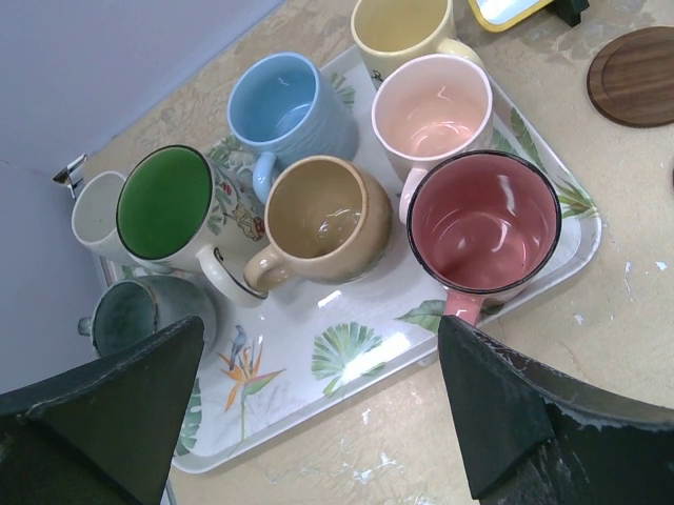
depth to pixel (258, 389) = 39.2 centimetres
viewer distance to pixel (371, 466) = 34.7 centimetres
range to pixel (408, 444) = 34.1 centimetres
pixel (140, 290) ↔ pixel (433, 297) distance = 26.1 centimetres
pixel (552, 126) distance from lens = 35.7 centimetres
